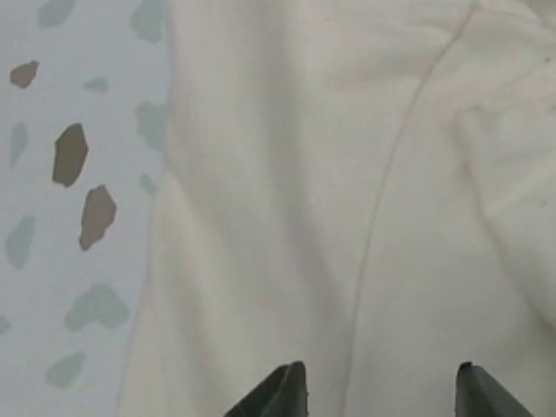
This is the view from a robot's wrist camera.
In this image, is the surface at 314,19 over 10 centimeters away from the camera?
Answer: yep
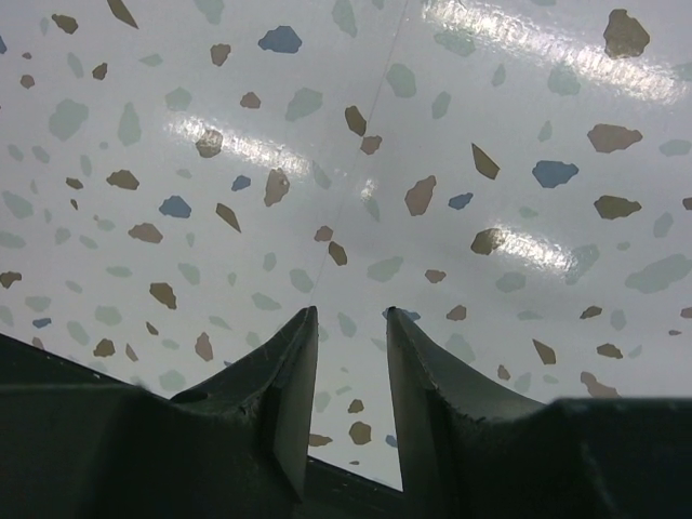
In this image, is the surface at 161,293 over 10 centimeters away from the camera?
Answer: yep
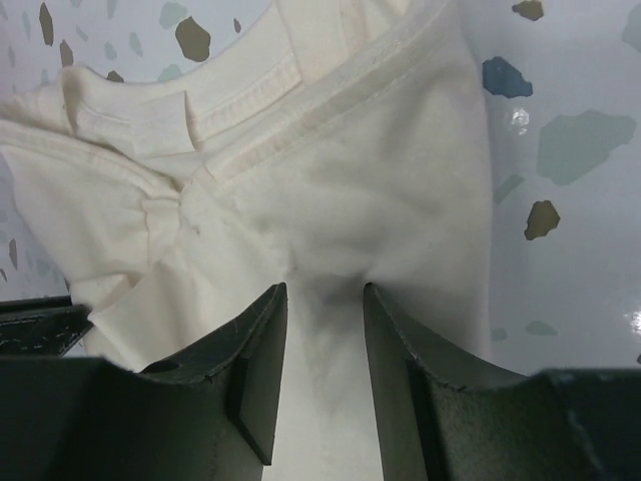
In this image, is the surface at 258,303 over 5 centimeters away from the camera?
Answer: yep
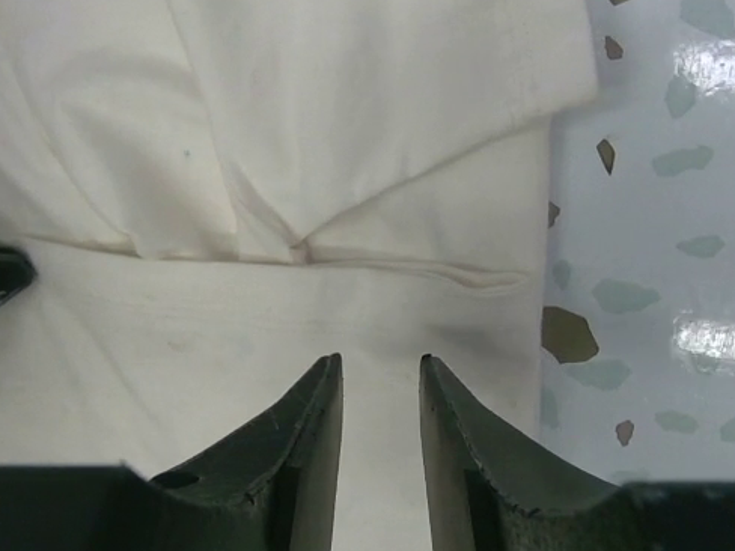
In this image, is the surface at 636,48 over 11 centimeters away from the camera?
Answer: yep
